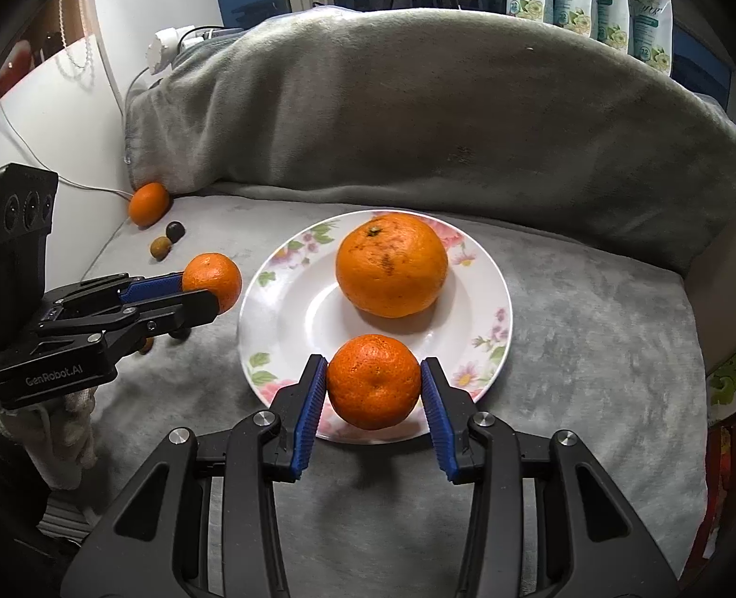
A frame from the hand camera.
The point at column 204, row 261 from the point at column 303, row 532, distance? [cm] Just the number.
16.4

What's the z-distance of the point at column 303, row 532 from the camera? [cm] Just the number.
12.1

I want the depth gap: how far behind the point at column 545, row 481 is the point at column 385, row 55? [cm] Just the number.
10.3

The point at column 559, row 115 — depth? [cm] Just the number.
15.3

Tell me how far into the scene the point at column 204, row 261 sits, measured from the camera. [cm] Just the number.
14.2

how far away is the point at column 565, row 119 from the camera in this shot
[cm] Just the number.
15.2

